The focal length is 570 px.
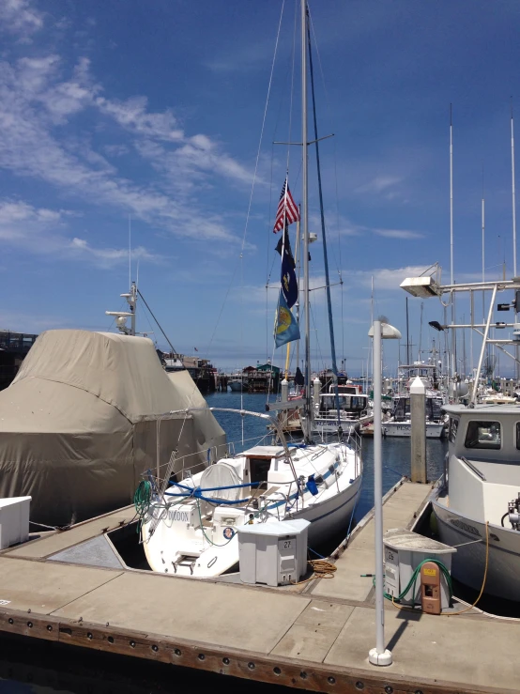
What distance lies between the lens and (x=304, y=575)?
9102 mm

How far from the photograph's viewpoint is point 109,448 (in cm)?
1341

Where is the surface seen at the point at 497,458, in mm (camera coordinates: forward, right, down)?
(10750, 4484, 2105)

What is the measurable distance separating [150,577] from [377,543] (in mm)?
4290

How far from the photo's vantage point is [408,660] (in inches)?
248

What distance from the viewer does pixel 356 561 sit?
9977 millimetres

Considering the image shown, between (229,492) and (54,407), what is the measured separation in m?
4.82

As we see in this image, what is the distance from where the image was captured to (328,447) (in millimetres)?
16812

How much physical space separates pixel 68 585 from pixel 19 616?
116cm

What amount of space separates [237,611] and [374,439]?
3.25 m

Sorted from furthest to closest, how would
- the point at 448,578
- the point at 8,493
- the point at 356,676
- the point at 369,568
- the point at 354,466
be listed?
the point at 354,466 > the point at 8,493 > the point at 369,568 > the point at 448,578 > the point at 356,676

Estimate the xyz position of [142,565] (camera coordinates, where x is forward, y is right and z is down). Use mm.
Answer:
(11539, -2383, 4424)

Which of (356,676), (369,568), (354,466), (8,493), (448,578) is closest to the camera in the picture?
(356,676)

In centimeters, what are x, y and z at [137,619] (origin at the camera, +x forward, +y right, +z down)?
(736, -158, 351)

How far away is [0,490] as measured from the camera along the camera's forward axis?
40.3 ft

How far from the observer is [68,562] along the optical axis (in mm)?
9648

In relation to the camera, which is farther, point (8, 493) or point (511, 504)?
point (8, 493)

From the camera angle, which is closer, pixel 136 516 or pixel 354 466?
pixel 136 516

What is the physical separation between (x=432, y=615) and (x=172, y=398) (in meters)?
10.2

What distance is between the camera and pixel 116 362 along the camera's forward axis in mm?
14750

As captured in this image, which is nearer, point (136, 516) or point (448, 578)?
point (448, 578)

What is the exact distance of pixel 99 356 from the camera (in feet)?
48.0

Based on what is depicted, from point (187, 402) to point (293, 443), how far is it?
3539 millimetres
